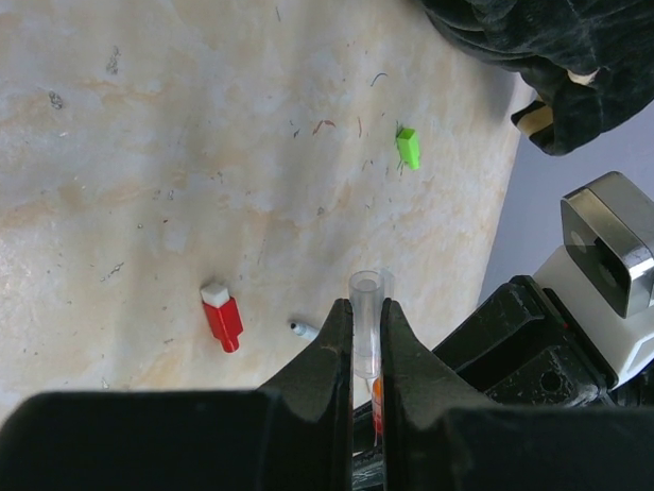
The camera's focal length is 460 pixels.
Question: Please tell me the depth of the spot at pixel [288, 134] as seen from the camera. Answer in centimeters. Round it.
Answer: I'd say 26 centimeters.

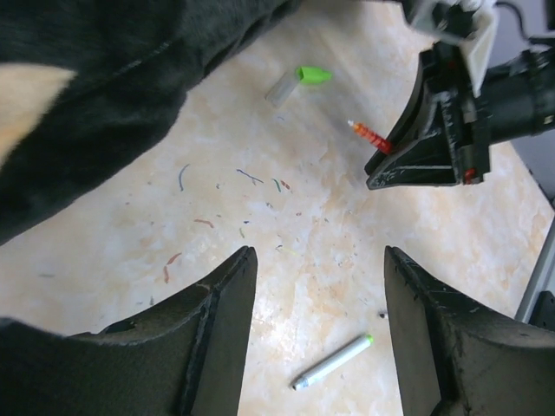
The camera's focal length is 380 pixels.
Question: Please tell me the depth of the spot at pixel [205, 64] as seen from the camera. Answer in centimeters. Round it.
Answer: I'd say 20 centimeters.

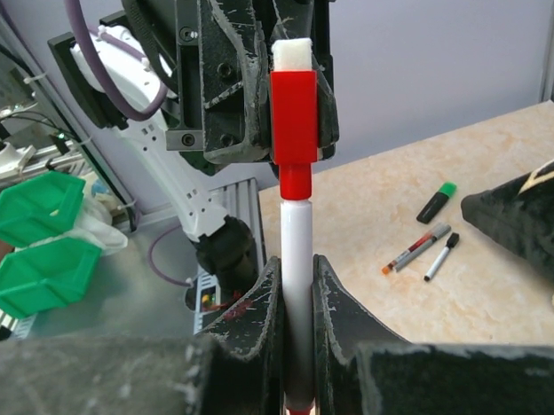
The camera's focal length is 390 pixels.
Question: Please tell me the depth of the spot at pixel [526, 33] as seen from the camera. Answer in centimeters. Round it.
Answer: I'd say 77 centimeters.

